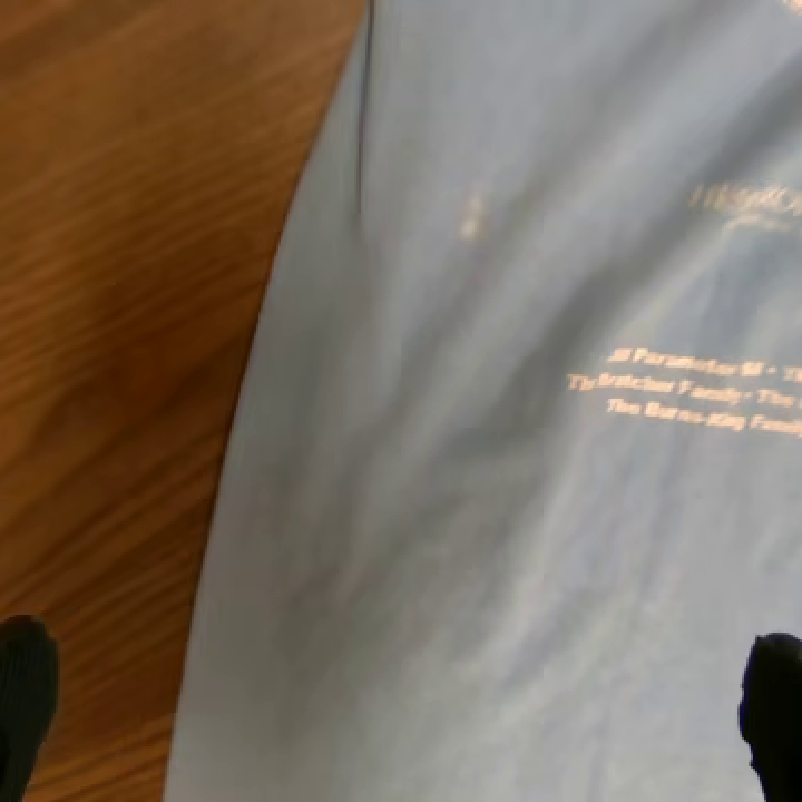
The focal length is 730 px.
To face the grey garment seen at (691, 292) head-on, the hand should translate 0.09 m to the right and 0.00 m up.
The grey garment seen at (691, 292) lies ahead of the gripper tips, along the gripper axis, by 0.15 m.
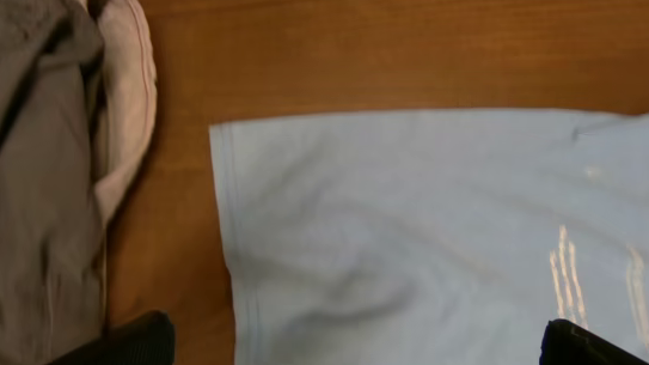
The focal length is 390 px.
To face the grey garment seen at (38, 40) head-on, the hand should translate 0.16 m to the left and 0.06 m up.
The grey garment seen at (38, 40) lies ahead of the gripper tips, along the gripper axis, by 0.13 m.
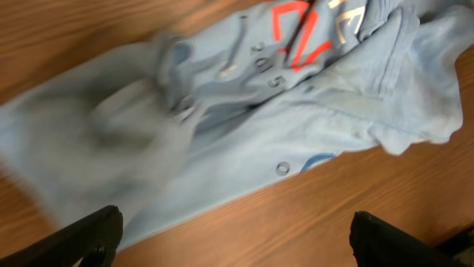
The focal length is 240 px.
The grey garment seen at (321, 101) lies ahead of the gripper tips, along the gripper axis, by 0.15 m.
